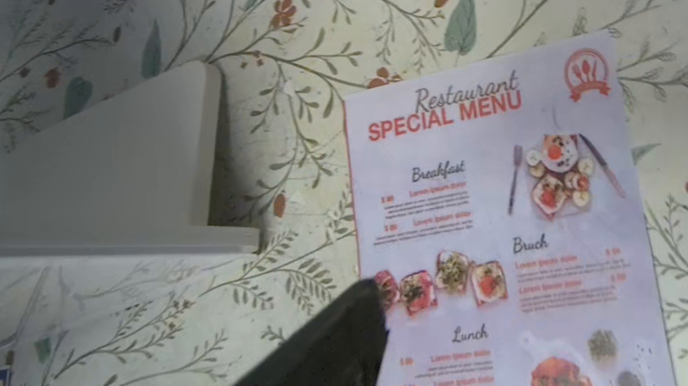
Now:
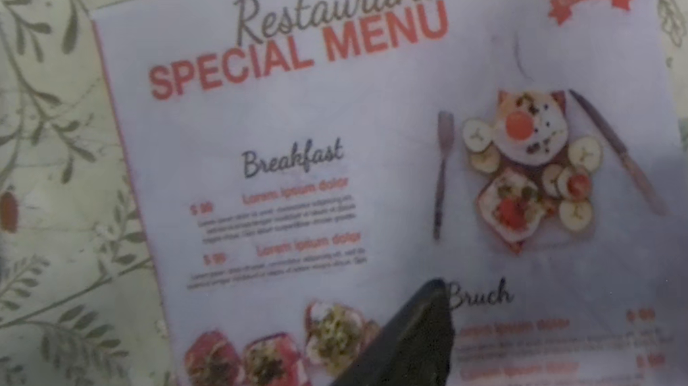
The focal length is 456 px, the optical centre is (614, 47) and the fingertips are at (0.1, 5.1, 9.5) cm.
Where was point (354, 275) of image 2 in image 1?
[465, 235]
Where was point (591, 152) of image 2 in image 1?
[589, 165]
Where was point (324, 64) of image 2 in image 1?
[458, 122]
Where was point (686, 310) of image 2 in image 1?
[636, 248]
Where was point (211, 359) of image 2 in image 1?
[381, 287]
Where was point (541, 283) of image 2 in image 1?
[563, 235]
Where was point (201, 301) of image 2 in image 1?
[380, 252]
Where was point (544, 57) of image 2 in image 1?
[567, 118]
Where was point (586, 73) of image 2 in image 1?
[587, 125]
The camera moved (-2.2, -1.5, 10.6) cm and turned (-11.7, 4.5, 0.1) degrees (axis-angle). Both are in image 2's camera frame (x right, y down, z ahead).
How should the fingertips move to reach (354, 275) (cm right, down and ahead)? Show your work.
In image 1: (465, 235)
Lens distortion: small
Corrected for the turn = (465, 235) rotated by (11.7, -4.5, -0.1) degrees = (435, 137)
Disparity in y = 137 - 275 = -138 px
Pixels from centre = 137 - 47 = 90 px
Depth = (focal length * move down - pixels from centre * move ahead) / disparity = (456 * (-1.5) - 90 * 10.6) / (-138) = (-684 - 954) / (-138) = -1638 / (-138) = 11.9 cm
Right of the camera ≈ -6.8 cm
Down from the camera ≈ 5.6 cm
From the fingertips = (right, down, depth) - fingertips = (-6.8, 5.6, 11.9) - (0.1, 5.1, 9.5) = (-6.9, 0.5, 2.4) cm
Between the fingers? no
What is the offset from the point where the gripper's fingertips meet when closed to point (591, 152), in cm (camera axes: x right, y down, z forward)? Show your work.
In image 1: (589, 165)
Lens distortion: small, but non-square pixels can throw off triangulation
Estimated depth ≈ 10.2 cm
Right of the camera = (x - centre x) * depth / focal length = (591 - 614) * 10.2 / 456 = -0.5 cm
Down from the camera = (y - centre y) * depth / focal length = (152 - 47) * 10.2 / 456 = 2.3 cm
From the fingertips = (right, down, depth) - fingertips = (-0.5, 2.3, 10.2) - (0.1, 5.1, 9.5) = (-0.6, -2.8, 0.7) cm
Between the fingers? no
